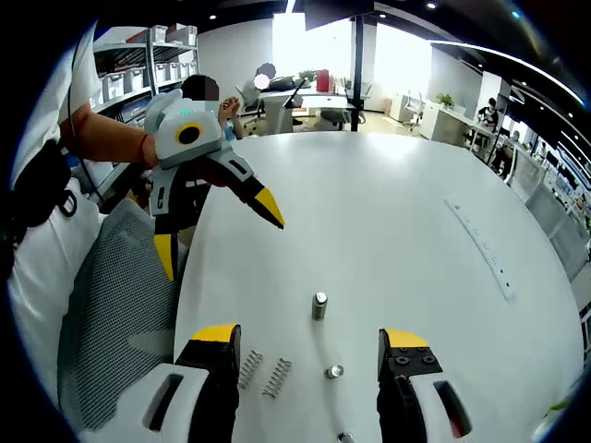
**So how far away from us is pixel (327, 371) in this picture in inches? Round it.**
7 in

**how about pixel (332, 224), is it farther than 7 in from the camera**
yep

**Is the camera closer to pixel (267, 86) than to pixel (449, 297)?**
nope

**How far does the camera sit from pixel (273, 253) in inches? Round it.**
12 in

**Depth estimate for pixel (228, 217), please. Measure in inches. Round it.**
14 in

